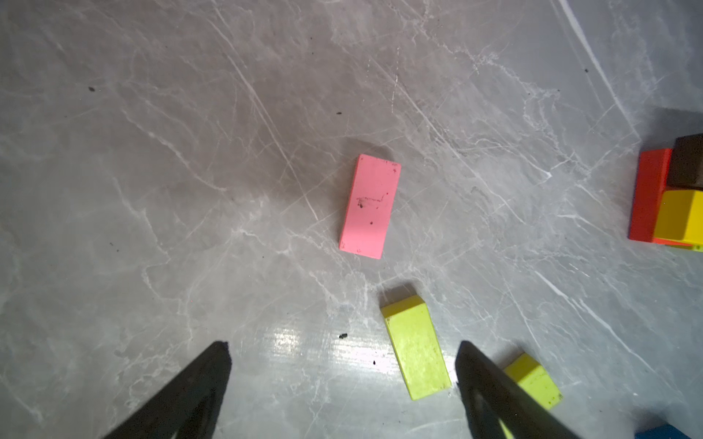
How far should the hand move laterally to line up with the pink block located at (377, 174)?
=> Roughly 2.4 centimeters right for the pink block located at (377, 174).
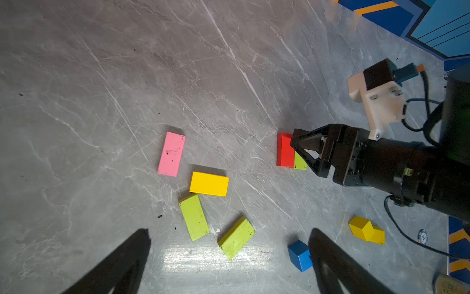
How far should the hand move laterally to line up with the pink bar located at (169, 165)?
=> Roughly 8.7 centimeters left for the pink bar located at (169, 165).
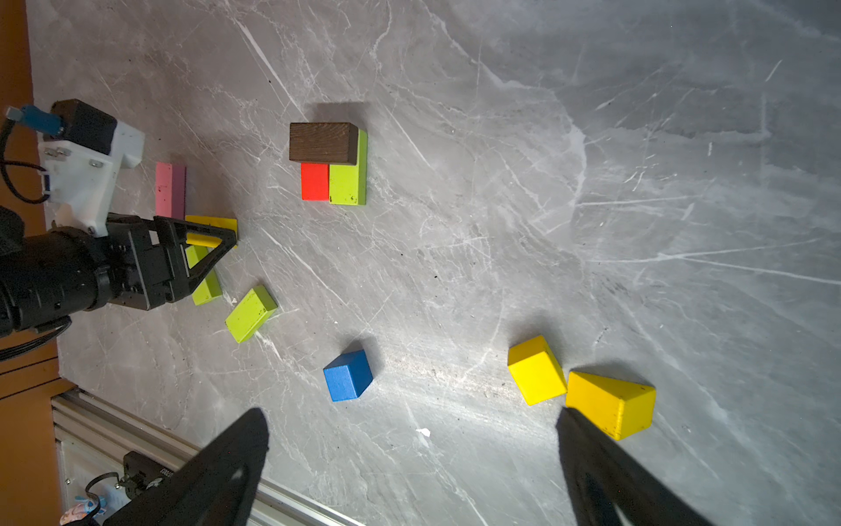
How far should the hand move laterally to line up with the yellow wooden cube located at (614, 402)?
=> Roughly 13.7 centimeters right for the yellow wooden cube located at (614, 402).
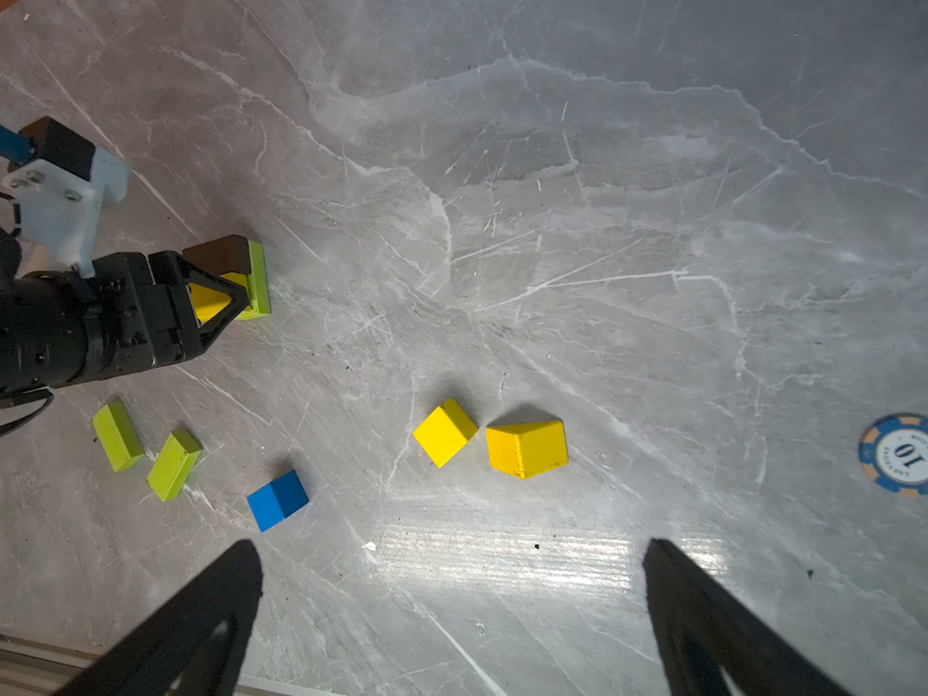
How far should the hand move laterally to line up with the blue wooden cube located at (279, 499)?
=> Roughly 13.6 centimeters left for the blue wooden cube located at (279, 499).
